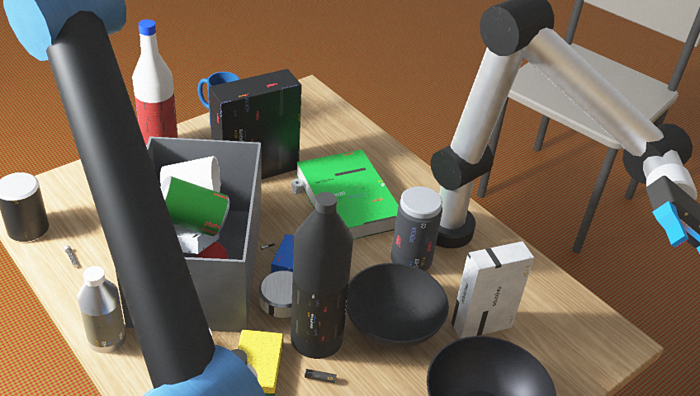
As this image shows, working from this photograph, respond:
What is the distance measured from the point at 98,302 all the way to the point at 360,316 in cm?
42.8

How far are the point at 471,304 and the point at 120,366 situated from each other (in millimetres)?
570

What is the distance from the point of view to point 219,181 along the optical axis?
142.2 cm

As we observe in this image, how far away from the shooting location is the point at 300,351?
1301 millimetres

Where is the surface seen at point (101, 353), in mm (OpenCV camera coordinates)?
(-400, 250, 1278)

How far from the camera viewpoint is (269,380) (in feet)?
4.037

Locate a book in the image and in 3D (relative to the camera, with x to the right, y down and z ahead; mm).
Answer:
[352,191], at (4, -12, 1565)

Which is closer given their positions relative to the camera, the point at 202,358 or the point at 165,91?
the point at 202,358

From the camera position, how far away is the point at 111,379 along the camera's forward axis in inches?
48.95

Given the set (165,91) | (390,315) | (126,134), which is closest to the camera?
(126,134)

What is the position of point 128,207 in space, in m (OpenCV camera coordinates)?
(-0.194, 0.008, 0.696)

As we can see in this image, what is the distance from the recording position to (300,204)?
157.9 centimetres

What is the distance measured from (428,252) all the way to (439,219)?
0.231ft

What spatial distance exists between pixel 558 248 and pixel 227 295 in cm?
160.8

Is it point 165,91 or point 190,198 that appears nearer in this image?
point 190,198

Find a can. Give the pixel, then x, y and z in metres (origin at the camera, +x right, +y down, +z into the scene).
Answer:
(22, 207), at (-0.572, 0.017, 1.392)

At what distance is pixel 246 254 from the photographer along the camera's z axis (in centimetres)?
123.6

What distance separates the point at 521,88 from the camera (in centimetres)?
247.6

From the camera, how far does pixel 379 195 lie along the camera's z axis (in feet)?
5.130

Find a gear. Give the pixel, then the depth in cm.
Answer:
(297, 186), 158.8 cm
